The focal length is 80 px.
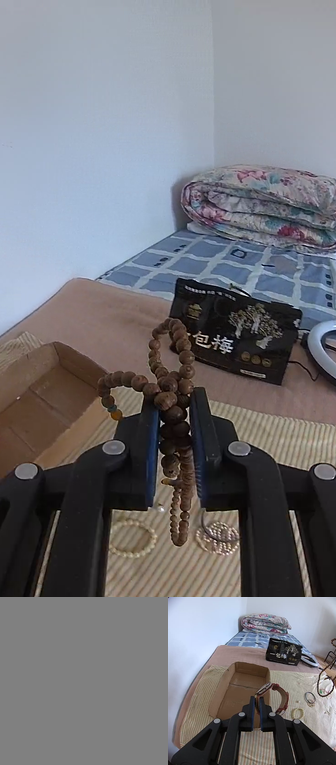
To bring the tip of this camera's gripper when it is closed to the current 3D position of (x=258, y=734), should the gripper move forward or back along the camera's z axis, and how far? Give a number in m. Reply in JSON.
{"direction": "forward", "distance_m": 0.091}

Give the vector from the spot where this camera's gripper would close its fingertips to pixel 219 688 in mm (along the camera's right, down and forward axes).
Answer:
(-123, -2, 140)

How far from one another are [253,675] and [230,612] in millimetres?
757

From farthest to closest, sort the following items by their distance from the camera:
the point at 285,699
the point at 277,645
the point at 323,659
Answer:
the point at 323,659 > the point at 277,645 > the point at 285,699

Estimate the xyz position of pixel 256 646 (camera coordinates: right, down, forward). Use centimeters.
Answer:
(3.6, -30.8, 66.5)

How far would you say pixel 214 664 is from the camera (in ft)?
1.438

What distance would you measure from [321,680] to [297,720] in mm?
563

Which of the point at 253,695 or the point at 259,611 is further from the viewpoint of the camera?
the point at 259,611

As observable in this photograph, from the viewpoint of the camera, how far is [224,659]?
0.478 metres

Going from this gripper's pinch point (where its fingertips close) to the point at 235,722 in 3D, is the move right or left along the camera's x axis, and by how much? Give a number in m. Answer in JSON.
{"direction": "left", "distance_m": 0.022}

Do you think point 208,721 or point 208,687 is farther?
point 208,687

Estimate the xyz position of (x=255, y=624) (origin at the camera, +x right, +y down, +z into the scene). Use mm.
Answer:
(46, -806, 942)

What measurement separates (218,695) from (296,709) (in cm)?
30.7

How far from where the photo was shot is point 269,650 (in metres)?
0.457

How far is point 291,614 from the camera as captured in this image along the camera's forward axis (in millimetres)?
1020

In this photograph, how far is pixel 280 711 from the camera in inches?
4.76

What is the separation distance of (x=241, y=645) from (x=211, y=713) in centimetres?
62.1

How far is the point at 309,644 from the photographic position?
1411 mm

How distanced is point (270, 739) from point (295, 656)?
48.9cm

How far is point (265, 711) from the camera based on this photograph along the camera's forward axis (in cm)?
8.2

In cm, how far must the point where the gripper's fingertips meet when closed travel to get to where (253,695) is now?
18.7

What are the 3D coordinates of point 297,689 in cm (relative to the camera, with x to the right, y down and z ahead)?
(23.0, 4.4, 35.6)

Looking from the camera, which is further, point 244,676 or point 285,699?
point 244,676

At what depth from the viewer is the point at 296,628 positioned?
48.16 inches

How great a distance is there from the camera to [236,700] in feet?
0.974

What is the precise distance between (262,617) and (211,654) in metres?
0.877

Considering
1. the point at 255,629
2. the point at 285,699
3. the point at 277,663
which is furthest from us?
the point at 255,629
